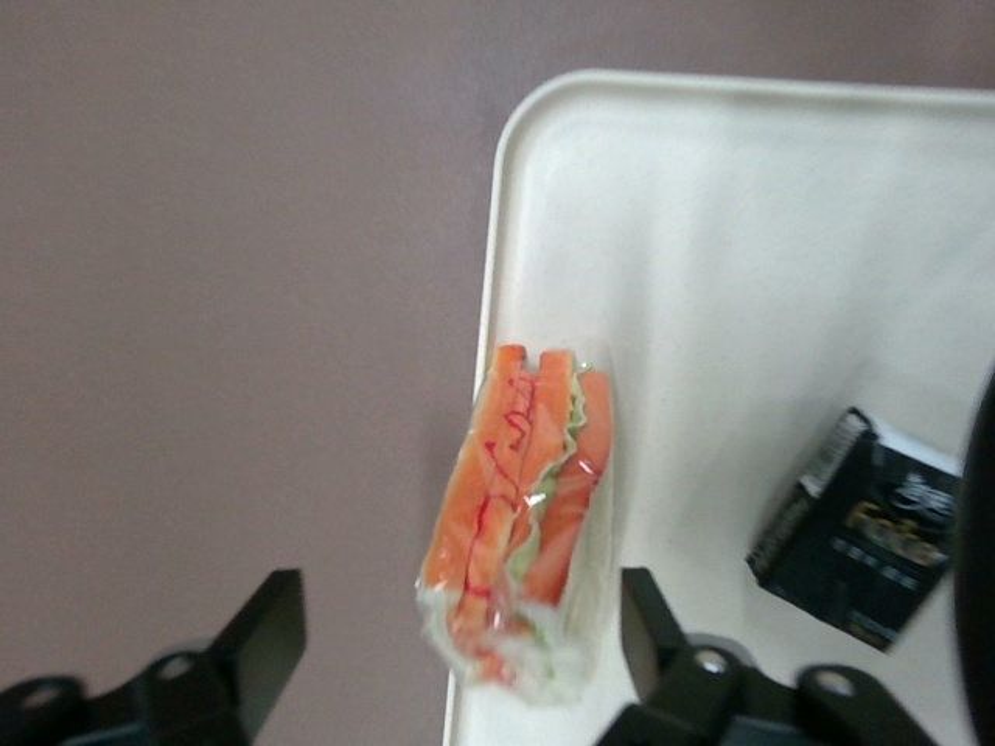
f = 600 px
Operator: Does the TCP fall short of the small black box seen at x=865, y=527 after 3.5 centimetres along its heading?
[A] Yes
[B] No
Robot: A
Operator: How far do the fingertips need to slide left or right to match up with the small black box seen at x=865, y=527?
[A] 13.2 centimetres left
[B] 13.2 centimetres right
Robot: B
